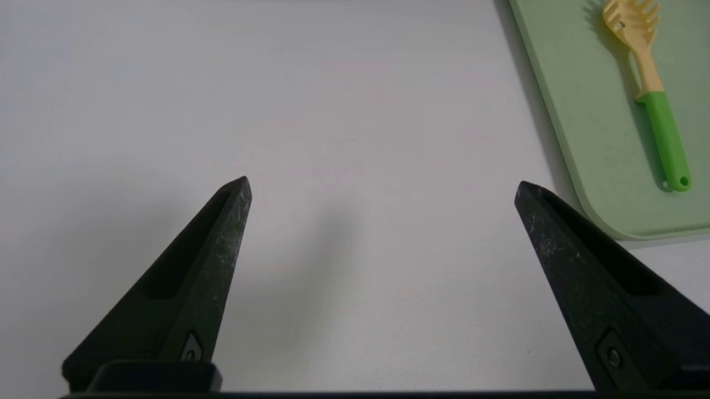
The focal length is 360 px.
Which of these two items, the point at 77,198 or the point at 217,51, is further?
the point at 217,51

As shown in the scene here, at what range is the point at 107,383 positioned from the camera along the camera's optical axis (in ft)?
0.188

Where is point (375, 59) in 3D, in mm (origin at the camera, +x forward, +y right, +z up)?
(270, 16, 109)

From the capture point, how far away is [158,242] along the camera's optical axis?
213 mm

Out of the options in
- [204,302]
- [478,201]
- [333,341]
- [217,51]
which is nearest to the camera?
[204,302]

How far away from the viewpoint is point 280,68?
26.1cm

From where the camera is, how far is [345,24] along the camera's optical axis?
0.280 metres

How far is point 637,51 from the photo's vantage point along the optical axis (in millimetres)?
273

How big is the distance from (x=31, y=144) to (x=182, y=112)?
95 mm

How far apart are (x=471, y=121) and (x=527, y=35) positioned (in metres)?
0.086

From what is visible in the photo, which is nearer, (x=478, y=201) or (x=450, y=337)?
(x=450, y=337)

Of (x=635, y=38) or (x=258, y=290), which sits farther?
(x=635, y=38)

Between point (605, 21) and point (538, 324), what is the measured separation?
25.1 centimetres

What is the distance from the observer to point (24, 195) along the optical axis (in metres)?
0.216

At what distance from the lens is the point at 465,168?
0.801ft

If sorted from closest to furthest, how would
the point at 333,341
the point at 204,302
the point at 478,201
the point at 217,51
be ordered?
the point at 204,302
the point at 333,341
the point at 478,201
the point at 217,51

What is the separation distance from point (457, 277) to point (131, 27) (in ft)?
0.963

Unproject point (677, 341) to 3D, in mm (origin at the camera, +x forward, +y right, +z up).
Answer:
(65, 59, -25)

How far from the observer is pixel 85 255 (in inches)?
8.16

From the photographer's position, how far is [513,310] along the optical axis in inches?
8.41

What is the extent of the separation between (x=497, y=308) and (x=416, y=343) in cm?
5.4

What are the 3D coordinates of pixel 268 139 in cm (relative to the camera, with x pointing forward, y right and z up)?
(24.1, -5.8, 4.2)

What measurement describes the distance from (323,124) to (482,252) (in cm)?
13.5
